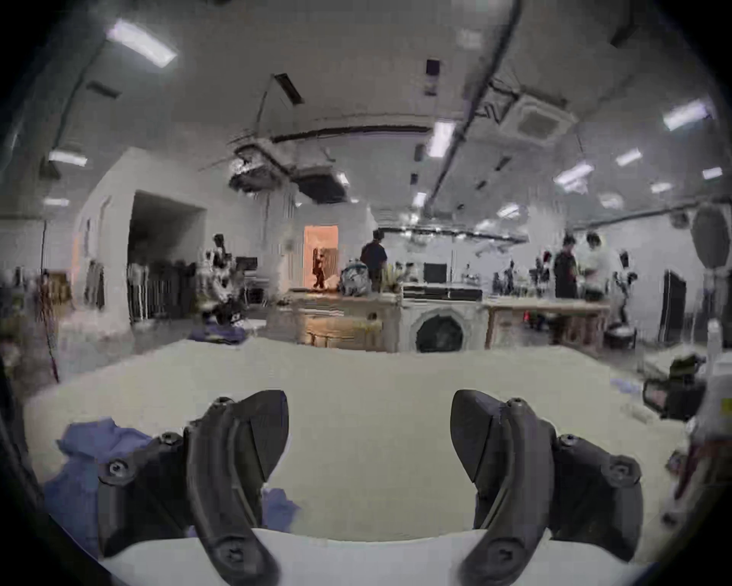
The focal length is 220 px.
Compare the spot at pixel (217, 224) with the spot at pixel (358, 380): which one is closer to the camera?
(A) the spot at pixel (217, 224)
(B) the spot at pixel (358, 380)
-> B
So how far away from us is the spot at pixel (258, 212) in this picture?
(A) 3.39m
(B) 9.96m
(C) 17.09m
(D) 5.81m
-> D
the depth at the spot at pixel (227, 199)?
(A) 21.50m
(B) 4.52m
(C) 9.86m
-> B
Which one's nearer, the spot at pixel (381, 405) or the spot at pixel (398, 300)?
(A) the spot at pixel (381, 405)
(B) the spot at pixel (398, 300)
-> A
